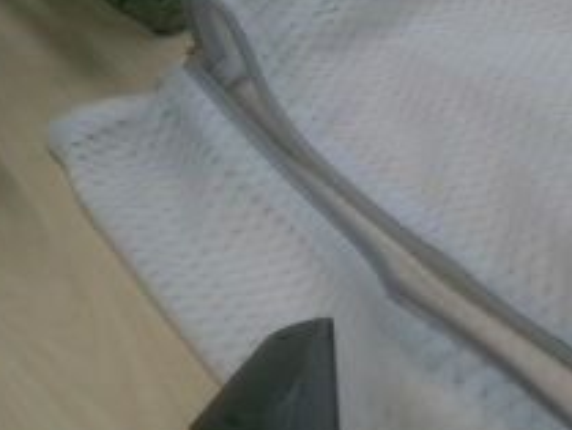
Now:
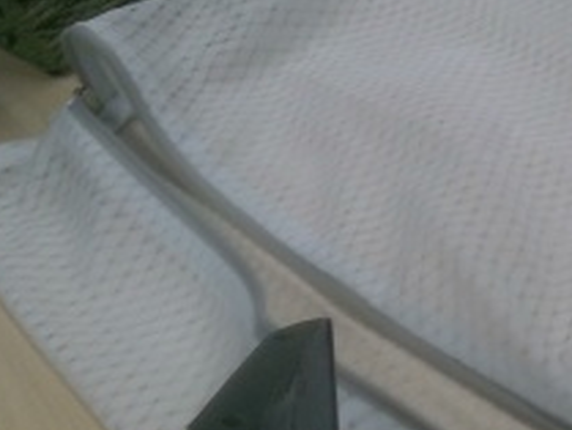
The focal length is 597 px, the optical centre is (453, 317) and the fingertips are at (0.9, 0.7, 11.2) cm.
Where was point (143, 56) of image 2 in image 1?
[258, 19]
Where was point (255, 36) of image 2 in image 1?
[361, 9]
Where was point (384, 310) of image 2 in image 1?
[490, 287]
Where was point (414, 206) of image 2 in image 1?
[522, 187]
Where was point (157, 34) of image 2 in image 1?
out of view
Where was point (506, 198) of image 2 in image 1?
out of view
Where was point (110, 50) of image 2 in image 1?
[230, 11]
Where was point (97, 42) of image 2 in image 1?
[218, 2]
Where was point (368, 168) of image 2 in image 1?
[473, 146]
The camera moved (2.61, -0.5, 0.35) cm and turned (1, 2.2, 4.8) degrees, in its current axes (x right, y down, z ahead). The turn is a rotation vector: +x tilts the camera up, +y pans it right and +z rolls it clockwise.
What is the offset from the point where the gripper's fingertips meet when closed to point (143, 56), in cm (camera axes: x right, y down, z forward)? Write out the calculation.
Match in image 1: (258, 19)
Lens distortion: small
Without the rotation = (258, 19) rotated by (-1, -2.2, -4.8) degrees = (210, 46)
Shift in x = 210 - 143 = 67 px
Pixels from centre = 210 - 453 = -243 px
Depth = (focal length * move right - pixels from centre * move ahead) / shift = (597 * 2.61 - (-243) * 0.35) / 67 = (1558.17 - (-85.05)) / 67 = 1643.22 / 67 = 24.5 cm
Right of the camera = (x - centre x) * depth / focal length = (143 - 453) * 24.5 / 597 = -12.7 cm
Down from the camera = (y - centre y) * depth / focal length = (56 - 317) * 24.5 / 597 = -10.7 cm
From the fingertips = (right, down, depth) - fingertips = (-12.7, -10.7, 24.5) - (0.9, 0.7, 11.2) = (-13.6, -11.4, 13.3) cm
Would closing now pinch that exact spot? no
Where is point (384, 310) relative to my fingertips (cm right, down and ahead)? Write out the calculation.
Match in image 1: (490, 287)
Lens distortion: small
Without the rotation = (490, 287) rotated by (-1, -2.2, -4.8) degrees = (465, 295)
Shift in x = 465 - 384 = 81 px
Pixels from centre = 465 - 453 = 12 px
Depth = (focal length * move right - pixels from centre * move ahead) / shift = (597 * 2.61 - 12 * 0.35) / 81 = (1558.17 - 4.2) / 81 = 1553.97 / 81 = 19.2 cm
Right of the camera = (x - centre x) * depth / focal length = (384 - 453) * 19.2 / 597 = -2.2 cm
Down from the camera = (y - centre y) * depth / focal length = (310 - 317) * 19.2 / 597 = -0.2 cm
From the fingertips = (right, down, depth) - fingertips = (-2.2, -0.2, 19.2) - (0.9, 0.7, 11.2) = (-3.1, -0.9, 8.0) cm
Would closing now pinch that exact spot? no
